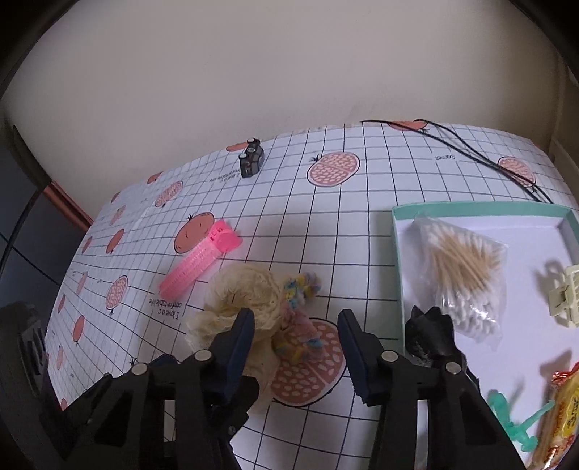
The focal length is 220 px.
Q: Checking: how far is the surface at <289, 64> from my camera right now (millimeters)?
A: 265 mm
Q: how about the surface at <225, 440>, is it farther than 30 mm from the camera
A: yes
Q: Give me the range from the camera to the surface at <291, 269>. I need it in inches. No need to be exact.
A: 8 in
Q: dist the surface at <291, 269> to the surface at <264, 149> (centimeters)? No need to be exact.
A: 24 cm
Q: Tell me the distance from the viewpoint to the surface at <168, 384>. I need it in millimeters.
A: 63 mm
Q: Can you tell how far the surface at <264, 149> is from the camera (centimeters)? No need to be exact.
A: 34 cm
